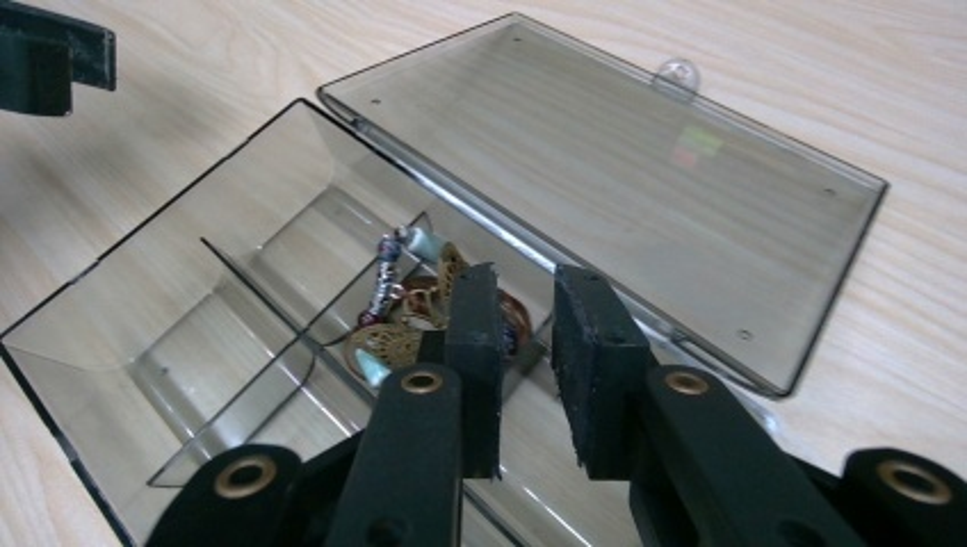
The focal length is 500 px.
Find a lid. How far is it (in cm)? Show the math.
Position in the image: (635, 185)
Endpoints: (363, 73), (834, 292)
Apparent size = √((834 − 363)² + (292 − 73)²) = 519 px
True size ≈ 22.6 cm
Distance = focal length × true size ÷ apparent size = 500 × 22.6 ÷ 519 = 21.8 cm
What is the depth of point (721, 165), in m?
0.202
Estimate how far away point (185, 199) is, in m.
0.166
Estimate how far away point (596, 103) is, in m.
0.224
